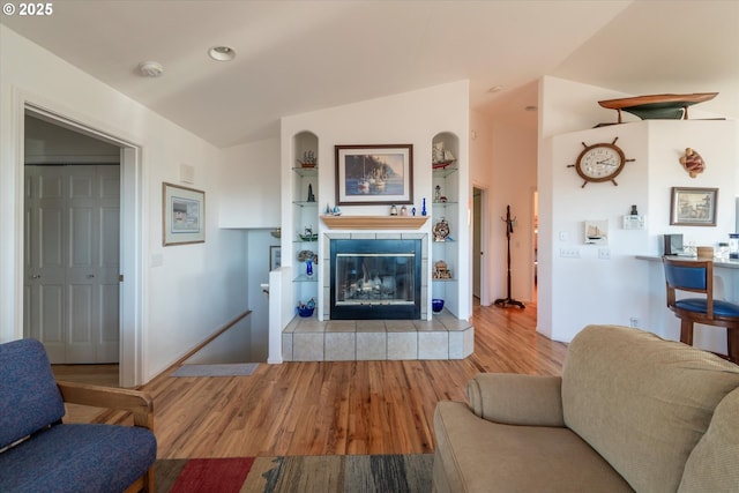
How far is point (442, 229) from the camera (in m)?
3.730
